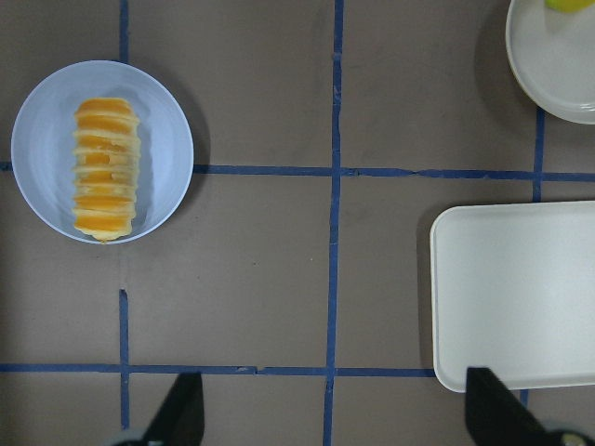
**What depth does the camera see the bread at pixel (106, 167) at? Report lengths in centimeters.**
44.9

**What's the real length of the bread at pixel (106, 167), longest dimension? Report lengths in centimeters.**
15.3

